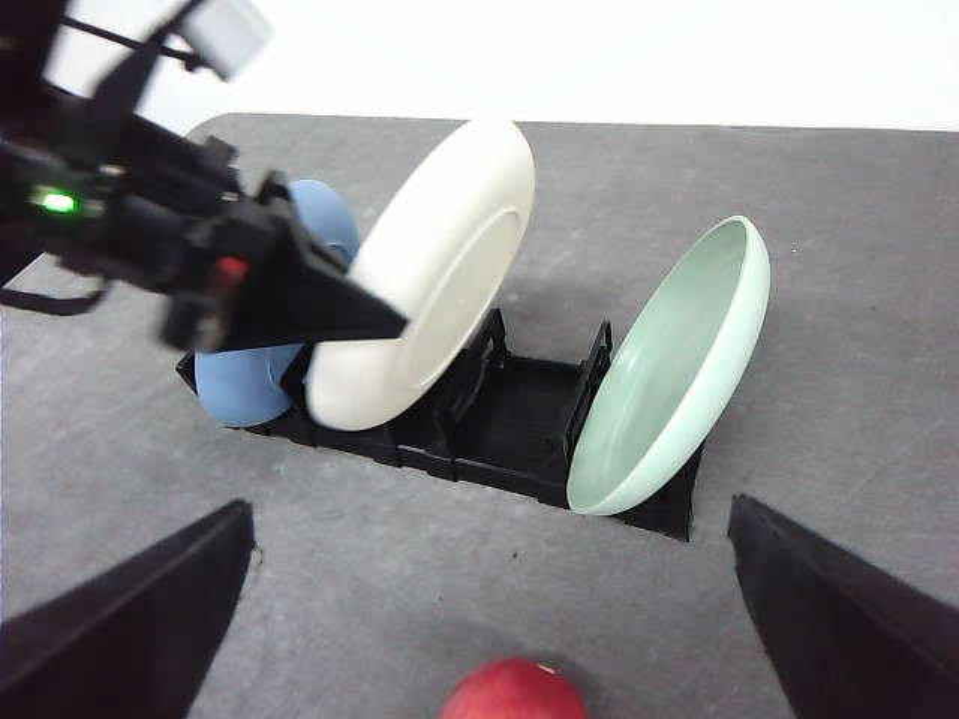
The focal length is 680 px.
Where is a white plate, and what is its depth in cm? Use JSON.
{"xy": [438, 253], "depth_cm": 33.6}
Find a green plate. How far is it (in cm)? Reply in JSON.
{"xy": [681, 360], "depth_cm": 45.2}
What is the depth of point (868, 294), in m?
0.530
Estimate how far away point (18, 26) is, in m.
0.236
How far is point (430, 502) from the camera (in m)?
0.493
